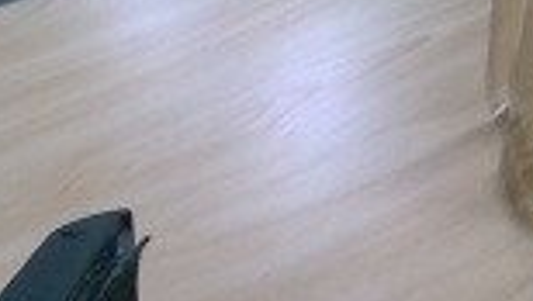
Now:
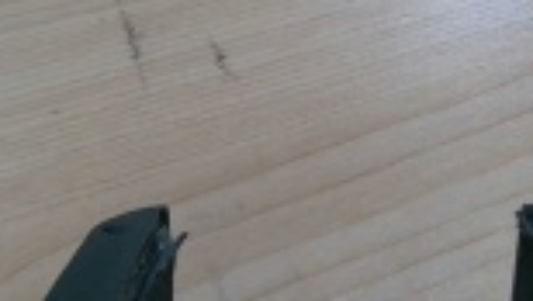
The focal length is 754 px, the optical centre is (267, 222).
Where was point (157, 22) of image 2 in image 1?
out of view
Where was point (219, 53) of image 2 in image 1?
out of view
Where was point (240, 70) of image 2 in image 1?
out of view
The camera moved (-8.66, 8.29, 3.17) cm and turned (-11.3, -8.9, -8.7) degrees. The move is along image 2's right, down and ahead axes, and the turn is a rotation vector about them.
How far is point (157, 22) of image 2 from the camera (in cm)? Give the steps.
In image 1: out of view, so can't triangulate
Depth ~ 21.2 cm
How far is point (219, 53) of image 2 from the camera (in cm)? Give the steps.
In image 1: out of view, so can't triangulate
Depth ~ 20.2 cm
